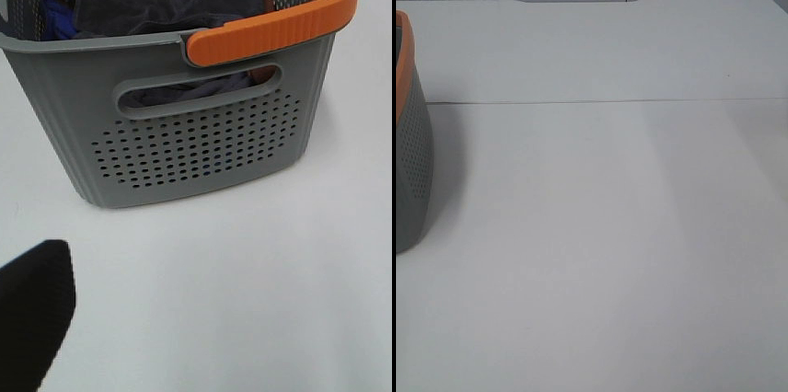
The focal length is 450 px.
Operator: Along the gripper's pointing direction, would the grey perforated basket at (199, 134) lie beyond a 20 inches advance? (yes/no)
Robot: No
Operator: The grey perforated basket at (199, 134) is on the left or the right of the end effector?
Robot: Left
